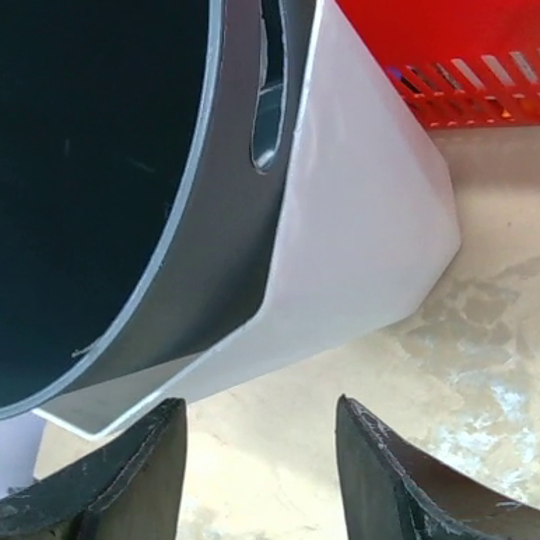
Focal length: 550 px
Prompt: I need to line up with the red basket at pixel (469, 63). How far sideways?
Response: Right by 0.120 m.

Prompt: Tool tip moves 0.4 m along its heading. Still short of the red basket at pixel (469, 63) afterwards?
Response: No.

Prompt: Looking down the gripper's axis, how far ahead of the tips is the large container at pixel (77, 160)?
Response: ~0.157 m.

Prompt: Is the gripper lined up with the large container at pixel (77, 160) to within 0.047 m?
Response: No.

